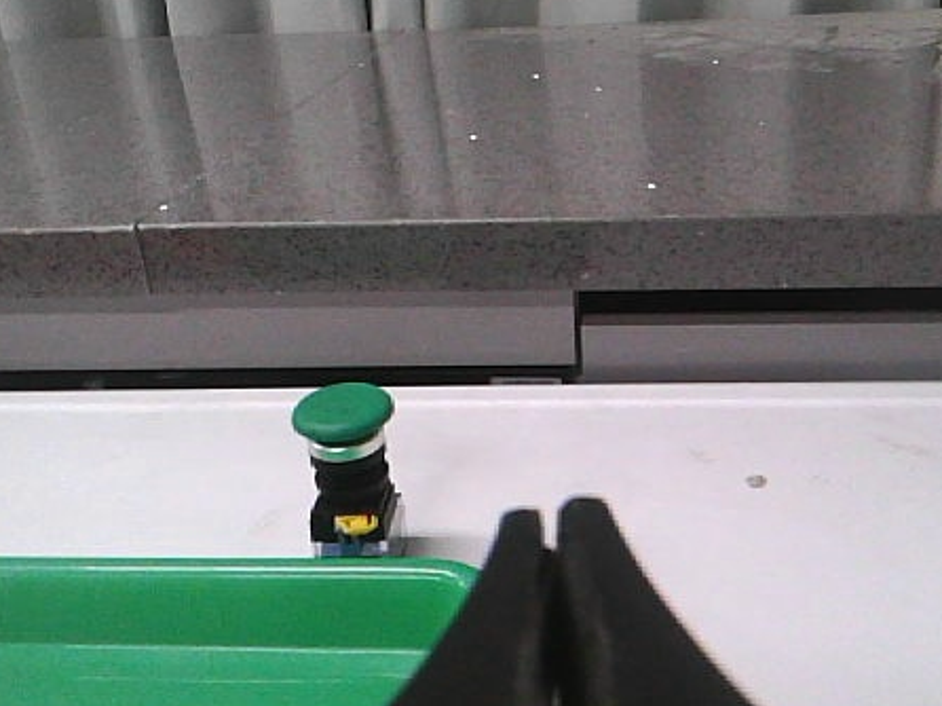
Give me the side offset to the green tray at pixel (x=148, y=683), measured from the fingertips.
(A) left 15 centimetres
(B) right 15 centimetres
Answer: (A) left 15 centimetres
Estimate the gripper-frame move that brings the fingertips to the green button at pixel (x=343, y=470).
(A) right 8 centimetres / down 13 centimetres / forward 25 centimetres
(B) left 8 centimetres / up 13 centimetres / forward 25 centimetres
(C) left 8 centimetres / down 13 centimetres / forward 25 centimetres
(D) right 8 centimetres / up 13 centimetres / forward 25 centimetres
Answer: (C) left 8 centimetres / down 13 centimetres / forward 25 centimetres
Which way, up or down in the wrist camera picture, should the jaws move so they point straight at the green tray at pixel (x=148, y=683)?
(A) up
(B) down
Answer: (B) down
